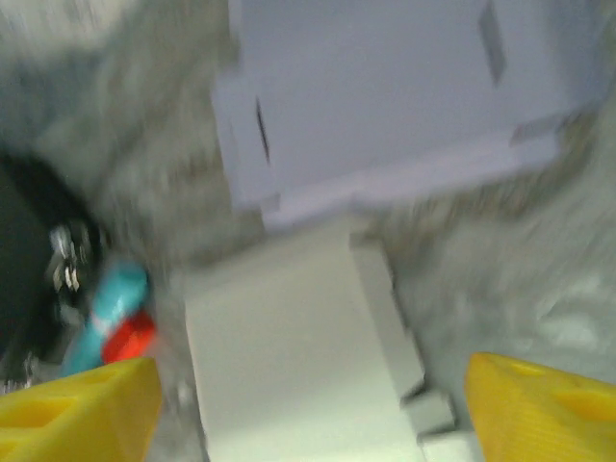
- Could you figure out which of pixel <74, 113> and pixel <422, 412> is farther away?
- Looks like pixel <74, 113>.
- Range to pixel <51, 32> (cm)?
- Pixel <51, 32> sits about 45.0 cm away.
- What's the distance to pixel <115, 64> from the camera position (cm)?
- 46.8 cm from the camera.
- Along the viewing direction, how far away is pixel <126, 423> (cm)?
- Close to 7.9 cm.
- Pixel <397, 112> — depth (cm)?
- 28.8 cm, roughly.
